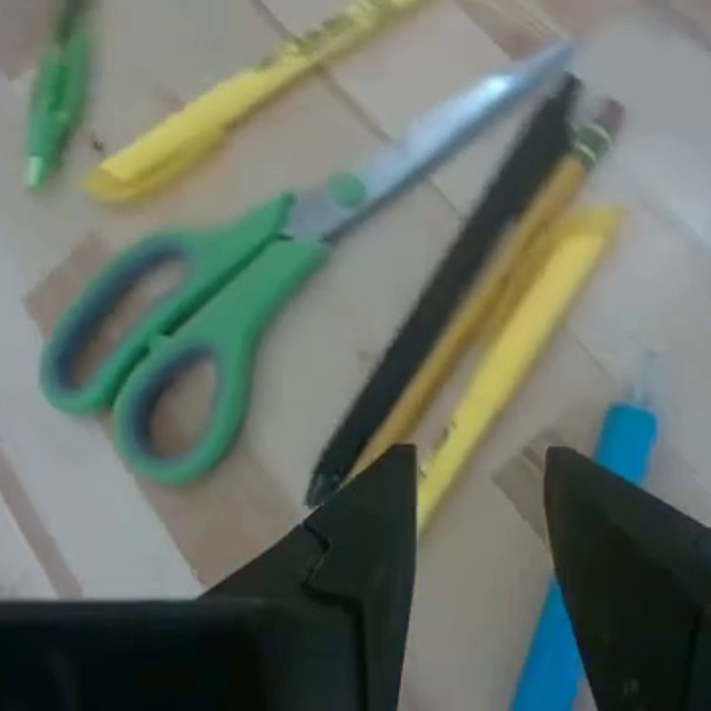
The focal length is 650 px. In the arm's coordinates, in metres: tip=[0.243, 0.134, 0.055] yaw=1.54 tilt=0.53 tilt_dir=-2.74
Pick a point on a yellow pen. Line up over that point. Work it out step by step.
Yellow pen: pixel (508, 356)
Where the gripper would land: (519, 456)
Error right in the picture ≈ -0.002 m
Error up in the picture ≈ 0.027 m
Picture right, in the arm's axes = (cos(yaw), sin(yaw)) = (cos(1.54), sin(1.54)) = (0.031, 1.000)
Picture up, in the arm's axes = (-sin(yaw), cos(yaw)) = (-1.000, 0.031)
Move = error right × picture right + error up × picture up = -0.002 × (0.031, 1.000) + 0.027 × (-1.000, 0.031) = (-0.027, -0.001) m
Goal = tip + move = (0.243, 0.134) + (-0.027, -0.001) = (0.216, 0.133) m
Length of the move = √((-0.027)² + (-0.001)²) = 0.027 m
Already lined up (within 0.02 m)? 0.027 ≥ 0.02, so no
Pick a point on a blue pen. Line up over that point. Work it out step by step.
Blue pen: pixel (552, 660)
Where the gripper would land: (519, 456)
Error right in the picture ≈ 0.009 m
Error up in the picture ≈ -0.052 m
Picture right, in the arm's axes = (cos(yaw), sin(yaw)) = (cos(1.54), sin(1.54)) = (0.031, 1.000)
Picture up, in the arm's axes = (-sin(yaw), cos(yaw)) = (-1.000, 0.031)
Move = error right × picture right + error up × picture up = 0.009 × (0.031, 1.000) + (-0.052) × (-1.000, 0.031) = (0.052, 0.007) m
Goal = tip + move = (0.243, 0.134) + (0.052, 0.007) = (0.295, 0.141) m
Length of the move = √(0.052² + 0.007²) = 0.052 m
Already lined up (within 0.02 m)? 0.052 ≥ 0.02, so no
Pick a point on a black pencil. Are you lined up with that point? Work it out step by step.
Black pencil: pixel (449, 277)
Where the gripper would land: (519, 456)
Error right in the picture ≈ -0.020 m
Error up in the picture ≈ 0.051 m
Picture right, in the arm's axes = (cos(yaw), sin(yaw)) = (cos(1.54), sin(1.54)) = (0.031, 1.000)
Picture up, in the arm's axes = (-sin(yaw), cos(yaw)) = (-1.000, 0.031)
Move = error right × picture right + error up × picture up = -0.020 × (0.031, 1.000) + 0.051 × (-1.000, 0.031) = (-0.052, -0.018) m
Goal = tip + move = (0.243, 0.134) + (-0.052, -0.018) = (0.191, 0.116) m
Length of the move = √((-0.052)² + (-0.018)²) = 0.055 m
Lined up (within 0.02 m)? 0.055 ≥ 0.02, so no
